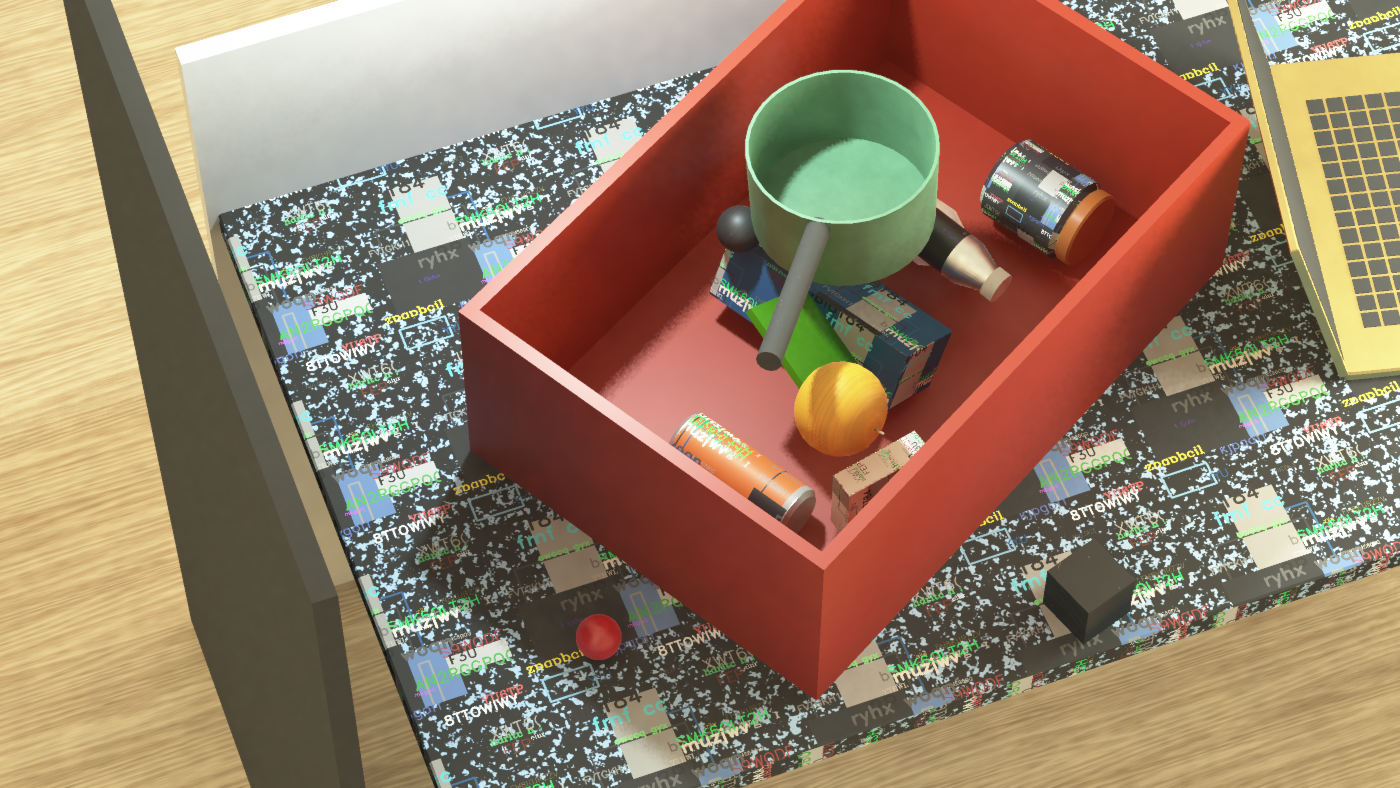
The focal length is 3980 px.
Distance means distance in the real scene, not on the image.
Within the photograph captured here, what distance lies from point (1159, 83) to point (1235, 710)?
0.952 metres

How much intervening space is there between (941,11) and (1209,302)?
1.203 feet

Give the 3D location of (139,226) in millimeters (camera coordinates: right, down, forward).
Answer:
(-474, -142, 3368)

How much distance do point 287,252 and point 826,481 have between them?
0.556 meters

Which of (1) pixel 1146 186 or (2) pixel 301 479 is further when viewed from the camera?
(2) pixel 301 479

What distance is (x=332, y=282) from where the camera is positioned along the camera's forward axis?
367.8cm

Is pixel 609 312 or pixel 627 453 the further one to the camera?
pixel 609 312

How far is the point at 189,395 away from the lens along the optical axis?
3401mm

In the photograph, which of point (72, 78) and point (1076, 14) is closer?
point (1076, 14)

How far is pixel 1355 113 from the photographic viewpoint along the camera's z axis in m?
3.773

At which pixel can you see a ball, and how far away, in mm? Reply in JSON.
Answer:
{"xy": [737, 229], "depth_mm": 3550}

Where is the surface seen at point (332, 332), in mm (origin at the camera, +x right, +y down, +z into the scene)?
(-337, -56, 3648)

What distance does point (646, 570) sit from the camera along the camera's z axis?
3.494 meters

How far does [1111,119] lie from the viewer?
142.91 inches

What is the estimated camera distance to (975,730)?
423.5 cm

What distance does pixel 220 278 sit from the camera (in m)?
3.803

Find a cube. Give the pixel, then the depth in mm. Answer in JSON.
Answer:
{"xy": [1088, 591], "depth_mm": 3436}

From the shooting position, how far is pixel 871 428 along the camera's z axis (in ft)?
11.235

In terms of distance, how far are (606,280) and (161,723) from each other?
93.8cm
